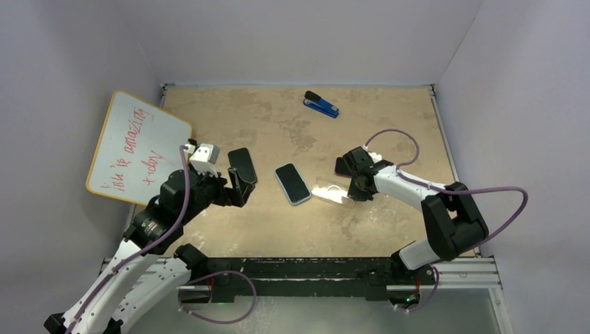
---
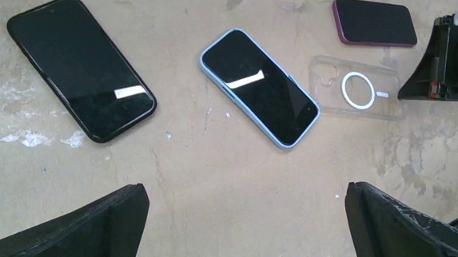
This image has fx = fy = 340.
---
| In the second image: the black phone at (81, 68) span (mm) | 152 |
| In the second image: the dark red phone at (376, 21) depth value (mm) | 514 |
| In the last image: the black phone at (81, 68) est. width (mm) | 75 |
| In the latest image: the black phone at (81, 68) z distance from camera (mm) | 340 |
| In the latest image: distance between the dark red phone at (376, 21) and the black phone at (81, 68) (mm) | 404 |
